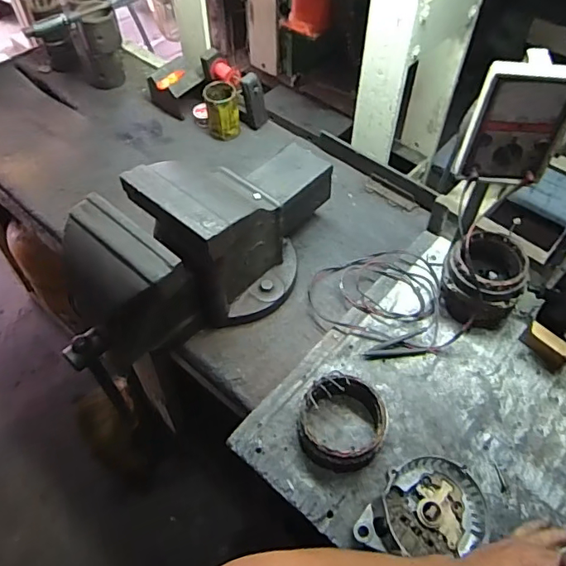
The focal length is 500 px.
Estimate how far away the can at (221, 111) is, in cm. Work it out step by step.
Edges: (217, 80), (227, 140)
True size ~ 14.7 cm
Size in the image = sqrt((227 - 217)**2 + (140 - 80)**2) = 61 px
Depth = focal length * true size / size in the image = 500 * 14.7 / 61 = 120.5 cm
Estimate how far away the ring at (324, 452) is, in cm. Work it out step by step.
Edges: (342, 373), (342, 471)
True size ~ 14.7 cm
Size in the image = 471 - 373 = 98 px
Depth = focal length * true size / size in the image = 500 * 14.7 / 98 = 75.0 cm
